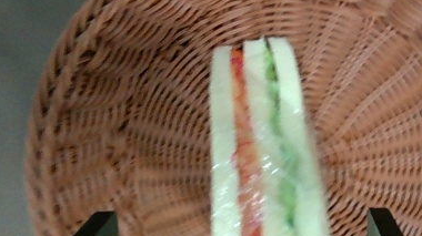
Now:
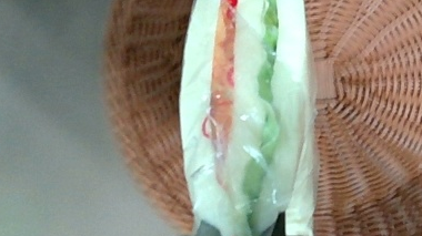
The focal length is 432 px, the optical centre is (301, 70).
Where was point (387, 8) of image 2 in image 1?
[363, 79]
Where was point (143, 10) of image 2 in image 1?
[74, 101]
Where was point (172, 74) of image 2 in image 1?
[114, 171]
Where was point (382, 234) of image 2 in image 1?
out of view
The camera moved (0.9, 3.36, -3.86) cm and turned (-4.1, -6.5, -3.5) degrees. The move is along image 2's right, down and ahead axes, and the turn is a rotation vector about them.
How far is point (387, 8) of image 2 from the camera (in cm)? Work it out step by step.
Same point in image 1: (363, 79)
Lens distortion: small
With the camera's turn undone = (363, 79) rotated by (4.1, 6.5, 3.5) degrees = (414, 53)
Disparity in y = 53 - 8 = 45 px
Pixels from centre = 53 - 70 = -17 px
Depth = (focal length * move down - pixels from centre * move ahead) / disparity = (432 * 3.36 - (-17) * (-3.86)) / 45 = (1451.52 - 65.62) / 45 = 1385.9 / 45 = 30.8 cm
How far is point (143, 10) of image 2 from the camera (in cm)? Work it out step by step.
Same point in image 1: (74, 101)
Lens distortion: small
With the camera's turn undone = (74, 101) rotated by (4.1, 6.5, 3.5) degrees = (133, 58)
Disparity in y = 58 - 10 = 48 px
Pixels from centre = 58 - 70 = -12 px
Depth = (focal length * move down - pixels from centre * move ahead) / disparity = (432 * 3.36 - (-12) * (-3.86)) / 48 = (1451.52 - 46.32) / 48 = 1405.2 / 48 = 29.3 cm
